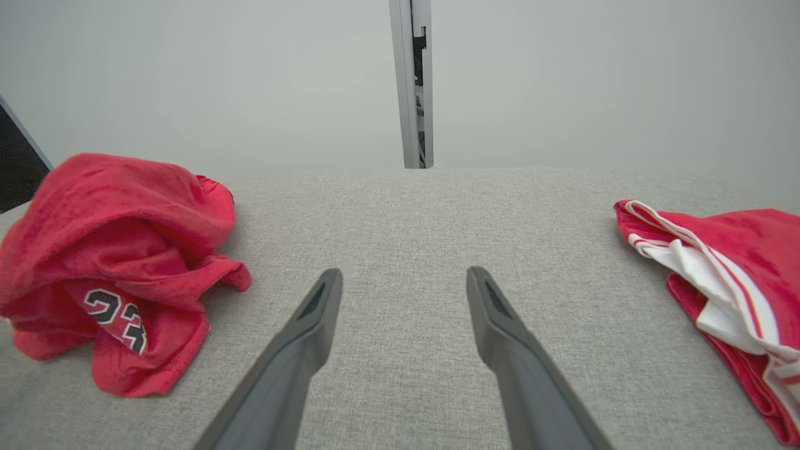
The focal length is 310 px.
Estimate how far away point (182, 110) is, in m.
0.666
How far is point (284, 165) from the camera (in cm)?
70.8
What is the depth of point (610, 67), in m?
0.523
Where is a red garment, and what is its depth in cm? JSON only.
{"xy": [109, 263], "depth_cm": 14.4}
